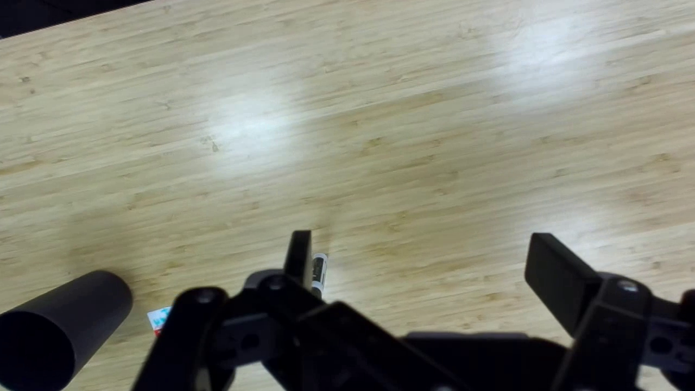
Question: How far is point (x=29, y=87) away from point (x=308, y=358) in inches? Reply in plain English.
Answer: Measured point to point, point (x=29, y=87) and point (x=308, y=358) are 19.4 inches apart.

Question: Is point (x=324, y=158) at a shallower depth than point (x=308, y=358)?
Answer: No

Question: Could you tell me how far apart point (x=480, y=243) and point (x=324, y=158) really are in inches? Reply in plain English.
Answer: Taking depth into account, point (x=480, y=243) and point (x=324, y=158) are 7.9 inches apart.

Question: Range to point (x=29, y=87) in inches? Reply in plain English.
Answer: Seen from the camera, point (x=29, y=87) lies at a depth of 16.8 inches.

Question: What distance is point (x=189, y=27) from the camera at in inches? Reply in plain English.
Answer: From the viewpoint of this photo, point (x=189, y=27) is 16.2 inches away.

